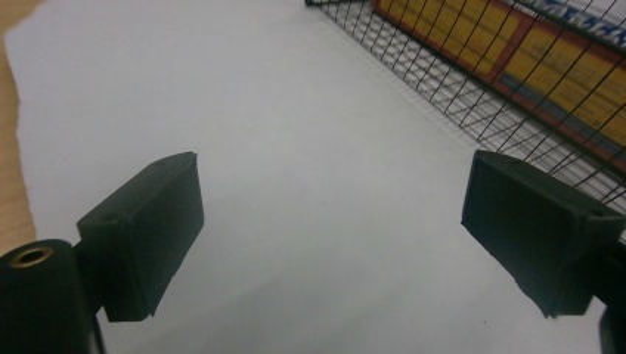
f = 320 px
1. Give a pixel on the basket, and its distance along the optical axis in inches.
<471, 81>, 9.8 inches
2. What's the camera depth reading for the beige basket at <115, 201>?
I can't spot any beige basket.
